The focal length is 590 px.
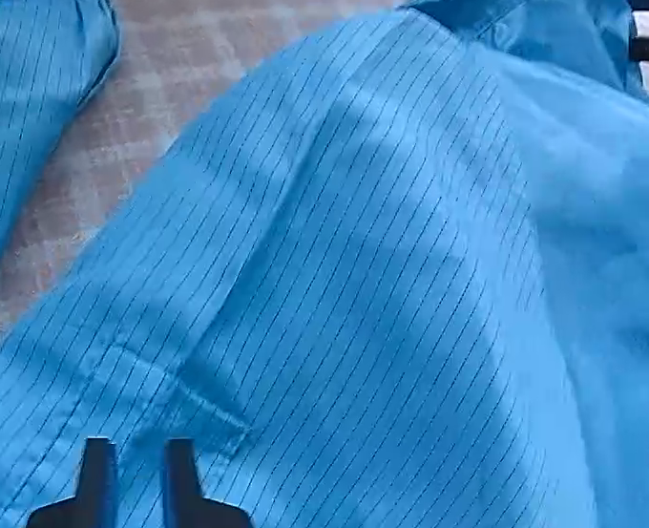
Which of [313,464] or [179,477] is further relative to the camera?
[313,464]

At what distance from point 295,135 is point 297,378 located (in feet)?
0.267

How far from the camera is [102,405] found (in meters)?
0.151

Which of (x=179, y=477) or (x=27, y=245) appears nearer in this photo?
(x=179, y=477)

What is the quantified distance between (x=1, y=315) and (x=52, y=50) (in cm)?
11.6

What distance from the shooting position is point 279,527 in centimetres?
17.9

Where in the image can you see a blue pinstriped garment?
(388,247)

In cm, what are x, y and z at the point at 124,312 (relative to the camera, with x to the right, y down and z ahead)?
(-5.7, 1.4, 16.1)

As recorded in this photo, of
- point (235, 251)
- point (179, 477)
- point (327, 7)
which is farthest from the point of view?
point (327, 7)

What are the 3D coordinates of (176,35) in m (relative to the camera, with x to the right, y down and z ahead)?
(-0.067, -0.112, 0.266)

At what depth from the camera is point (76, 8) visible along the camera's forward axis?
0.760 feet

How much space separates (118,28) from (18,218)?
108mm

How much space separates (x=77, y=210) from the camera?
0.210 m

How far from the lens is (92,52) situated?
22.9 centimetres

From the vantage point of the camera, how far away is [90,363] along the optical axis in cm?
15.4

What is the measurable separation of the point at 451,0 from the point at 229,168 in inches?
7.58

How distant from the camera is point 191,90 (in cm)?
25.4

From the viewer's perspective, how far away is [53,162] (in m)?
0.214
